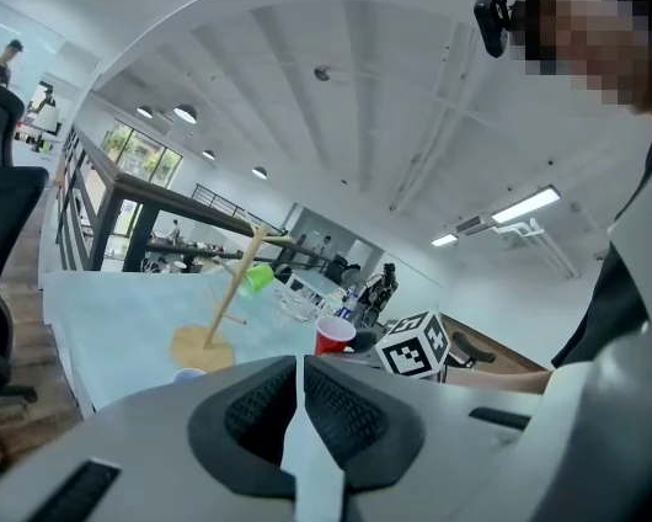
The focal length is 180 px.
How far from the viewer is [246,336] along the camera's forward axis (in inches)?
20.88

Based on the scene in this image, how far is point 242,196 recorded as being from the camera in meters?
5.83

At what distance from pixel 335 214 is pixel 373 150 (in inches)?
92.84

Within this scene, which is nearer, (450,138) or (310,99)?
(450,138)

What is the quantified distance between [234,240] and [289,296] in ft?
17.74

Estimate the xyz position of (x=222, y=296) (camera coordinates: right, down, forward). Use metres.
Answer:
(-0.406, 0.139, 0.658)

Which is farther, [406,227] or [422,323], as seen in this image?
[406,227]

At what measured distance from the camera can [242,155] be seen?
231.09 inches

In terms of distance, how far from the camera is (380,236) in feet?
18.80

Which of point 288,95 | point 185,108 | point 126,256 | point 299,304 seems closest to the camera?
point 126,256

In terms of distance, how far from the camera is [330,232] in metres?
5.87

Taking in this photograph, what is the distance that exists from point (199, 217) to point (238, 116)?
17.843 feet

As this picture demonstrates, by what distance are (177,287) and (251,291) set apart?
0.36 meters

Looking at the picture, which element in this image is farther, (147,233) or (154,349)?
(147,233)

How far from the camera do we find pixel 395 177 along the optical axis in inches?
169.57

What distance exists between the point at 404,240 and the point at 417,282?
4.392 ft

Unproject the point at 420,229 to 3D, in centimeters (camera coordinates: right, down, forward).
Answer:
(297.4, -98.3, 566.6)

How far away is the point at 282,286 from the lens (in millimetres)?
1246

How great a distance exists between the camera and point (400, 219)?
5730 mm

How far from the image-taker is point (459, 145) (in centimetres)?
247.0

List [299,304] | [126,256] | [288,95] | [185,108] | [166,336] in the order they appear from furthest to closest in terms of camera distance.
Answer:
[288,95] → [185,108] → [299,304] → [126,256] → [166,336]

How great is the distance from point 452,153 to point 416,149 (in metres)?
0.63

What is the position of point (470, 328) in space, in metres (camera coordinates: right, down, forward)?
(3.454, 1.545, 3.809)
